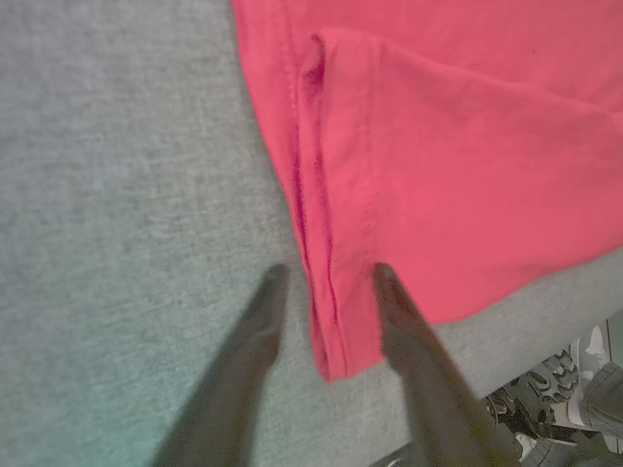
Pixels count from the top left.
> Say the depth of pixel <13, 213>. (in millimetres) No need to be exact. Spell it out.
Seventy-nine millimetres.
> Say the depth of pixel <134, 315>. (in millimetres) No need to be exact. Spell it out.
Eighty-nine millimetres.
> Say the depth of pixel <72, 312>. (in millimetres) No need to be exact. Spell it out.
Eighty-four millimetres.
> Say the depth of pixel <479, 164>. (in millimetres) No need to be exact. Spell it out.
One hundred thirty-three millimetres.
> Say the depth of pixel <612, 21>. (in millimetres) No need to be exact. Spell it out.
One hundred fifty-seven millimetres.
